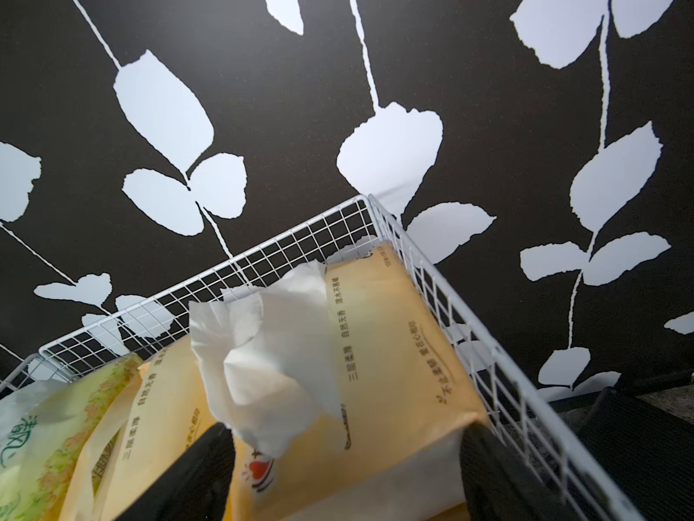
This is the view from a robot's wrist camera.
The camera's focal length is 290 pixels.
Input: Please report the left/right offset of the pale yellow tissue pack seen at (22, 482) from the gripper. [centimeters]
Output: left by 15.6 cm
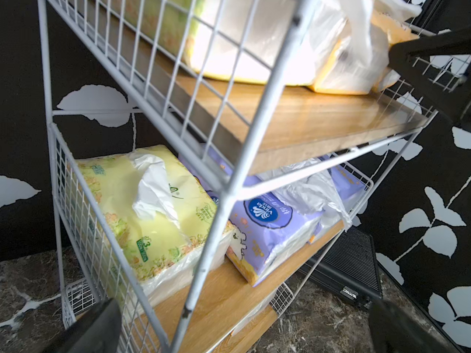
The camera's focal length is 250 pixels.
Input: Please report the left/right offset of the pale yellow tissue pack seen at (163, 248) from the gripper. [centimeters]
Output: left by 5.9 cm
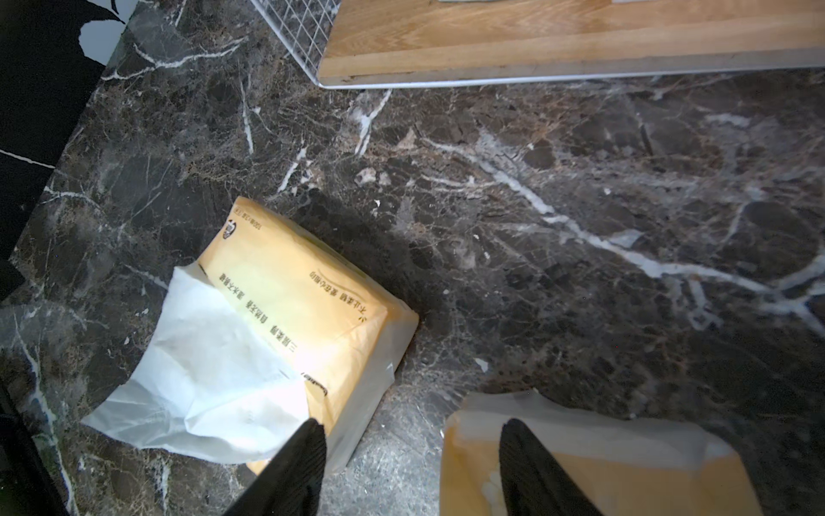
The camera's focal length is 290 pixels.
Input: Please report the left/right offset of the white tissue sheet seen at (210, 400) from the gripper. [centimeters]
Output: left by 9.1 cm
